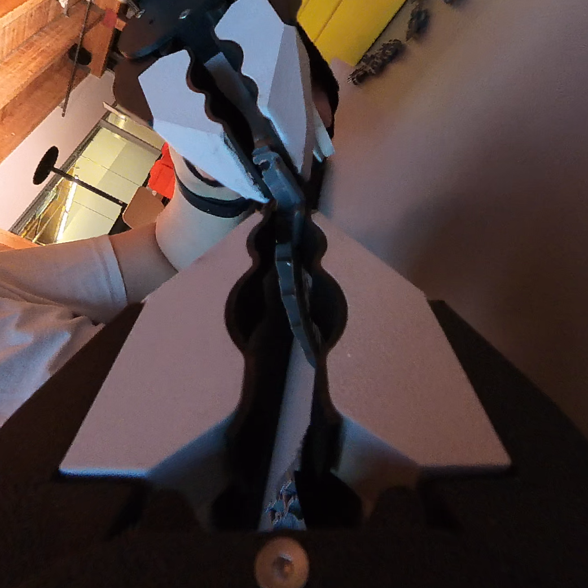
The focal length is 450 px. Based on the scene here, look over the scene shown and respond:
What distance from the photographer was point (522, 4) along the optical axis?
21.2 centimetres

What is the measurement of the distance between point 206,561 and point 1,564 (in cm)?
2.6

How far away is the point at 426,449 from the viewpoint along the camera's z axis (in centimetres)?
6.9

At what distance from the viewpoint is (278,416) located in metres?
0.257

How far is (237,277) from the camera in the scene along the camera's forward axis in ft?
0.336

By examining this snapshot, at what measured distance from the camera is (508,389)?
0.078 metres

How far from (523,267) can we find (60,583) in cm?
14.1

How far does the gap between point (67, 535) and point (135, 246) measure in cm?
44.0

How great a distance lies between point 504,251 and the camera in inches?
6.12

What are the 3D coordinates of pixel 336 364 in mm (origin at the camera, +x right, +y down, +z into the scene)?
(8, 12, 82)

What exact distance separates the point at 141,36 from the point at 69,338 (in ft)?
0.917

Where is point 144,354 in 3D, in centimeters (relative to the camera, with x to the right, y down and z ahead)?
(-2.7, 1.0, 8.4)

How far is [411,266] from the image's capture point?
0.667 ft

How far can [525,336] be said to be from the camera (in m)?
0.134

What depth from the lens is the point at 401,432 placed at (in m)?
0.071

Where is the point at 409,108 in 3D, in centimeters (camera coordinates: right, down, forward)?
(7.5, -12.0, 28.1)
